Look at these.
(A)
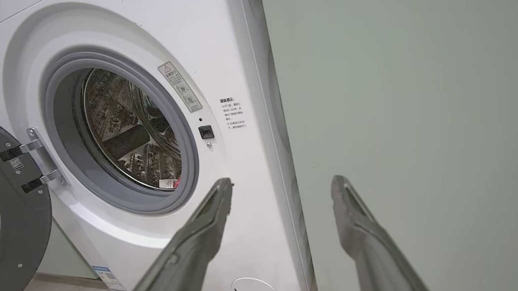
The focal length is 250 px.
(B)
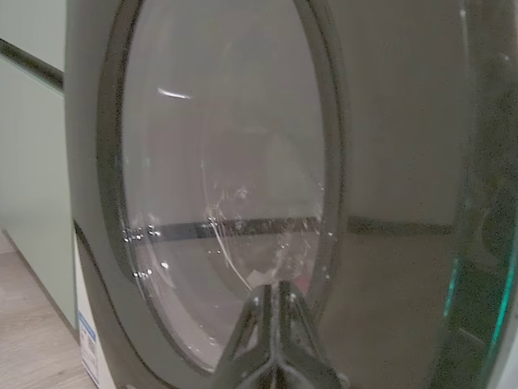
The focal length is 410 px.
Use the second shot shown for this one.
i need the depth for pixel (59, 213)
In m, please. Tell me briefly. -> Roughly 0.626 meters.
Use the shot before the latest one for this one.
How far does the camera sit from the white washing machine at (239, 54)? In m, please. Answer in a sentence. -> It's about 0.333 meters away.
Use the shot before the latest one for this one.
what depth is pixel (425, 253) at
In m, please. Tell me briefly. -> Close to 0.406 meters.
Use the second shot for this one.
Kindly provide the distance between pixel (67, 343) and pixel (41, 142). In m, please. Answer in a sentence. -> It's about 0.407 meters.
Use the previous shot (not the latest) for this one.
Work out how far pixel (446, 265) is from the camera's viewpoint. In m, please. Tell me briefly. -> 0.405 meters, roughly.
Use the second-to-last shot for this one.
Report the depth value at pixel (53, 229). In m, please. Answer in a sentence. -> The camera is 0.689 meters from pixel (53, 229).
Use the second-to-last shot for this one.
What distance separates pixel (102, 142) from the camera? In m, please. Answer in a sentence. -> Its depth is about 0.630 meters.
